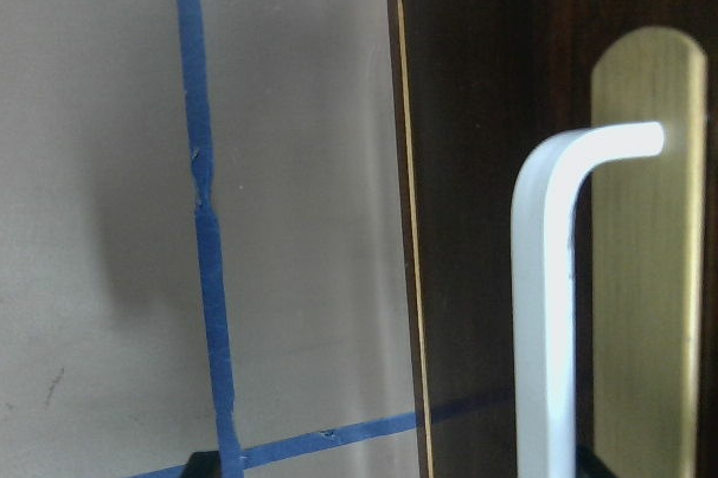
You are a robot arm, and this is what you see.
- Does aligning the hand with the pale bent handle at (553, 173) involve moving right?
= Yep
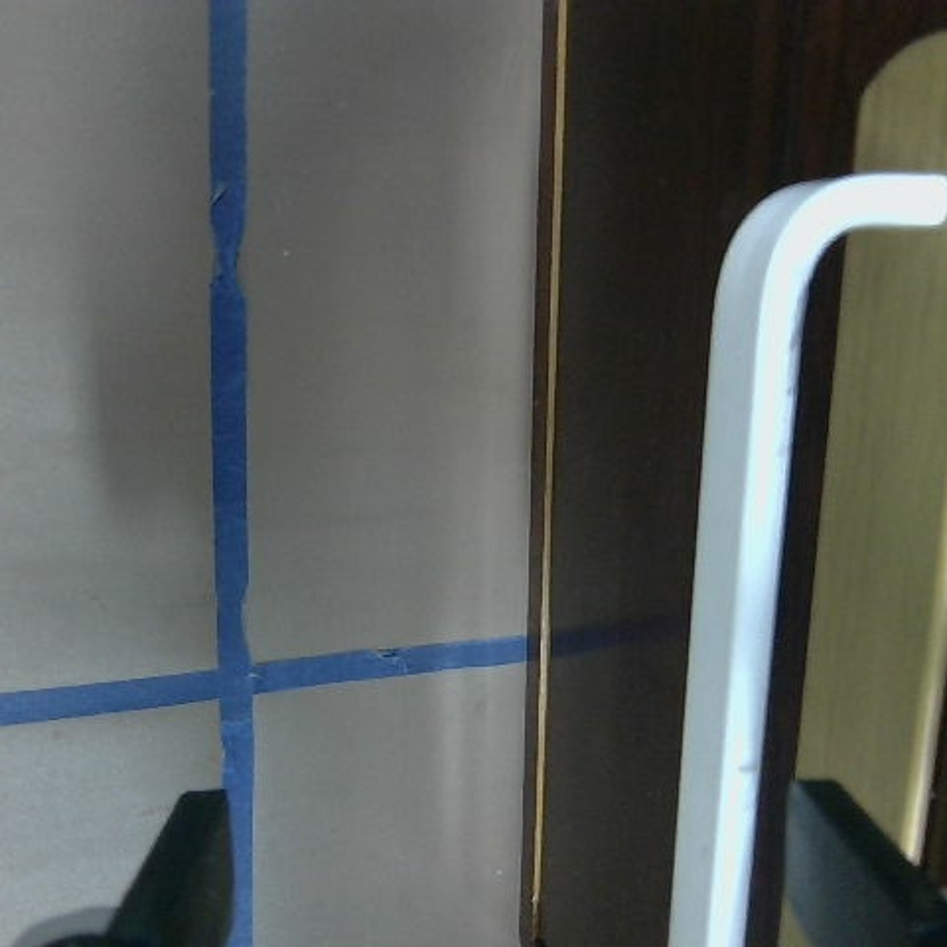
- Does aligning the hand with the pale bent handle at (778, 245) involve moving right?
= Yep
